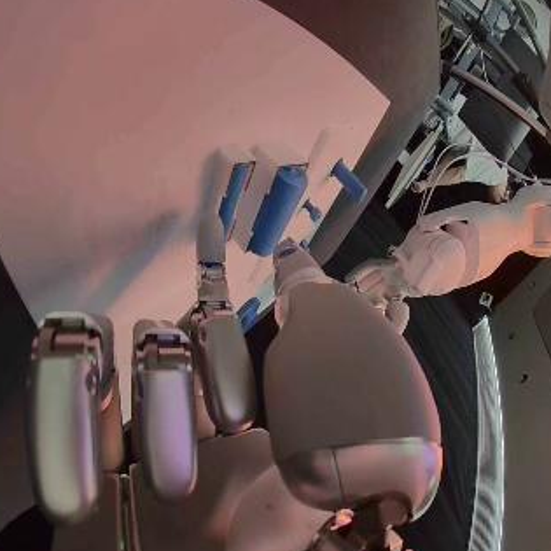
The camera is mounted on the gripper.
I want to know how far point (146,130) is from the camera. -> It's 7.9 cm away.
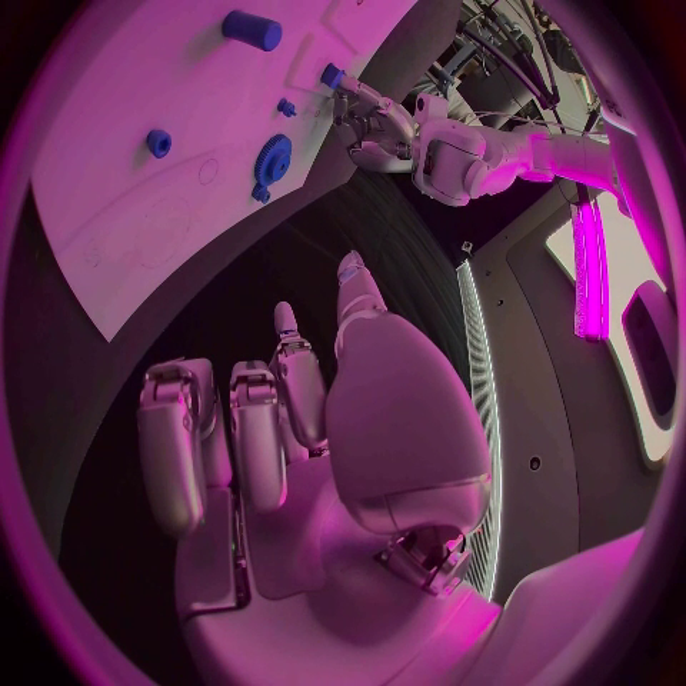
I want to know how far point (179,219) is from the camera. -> It's 14.1 cm away.
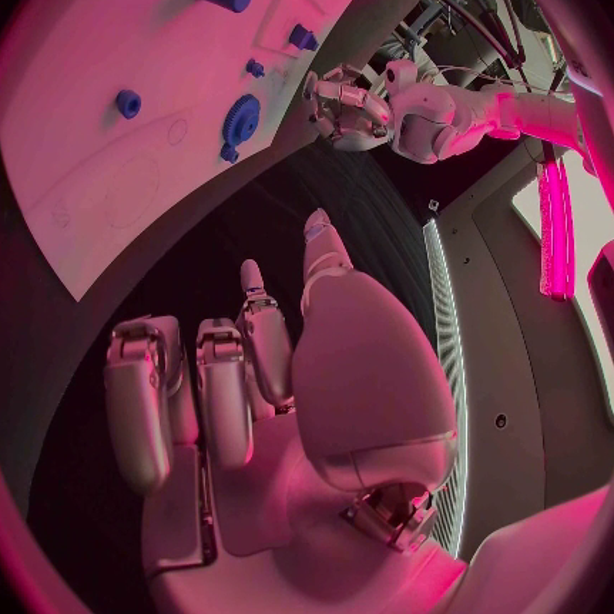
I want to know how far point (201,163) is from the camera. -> It's 20.1 cm away.
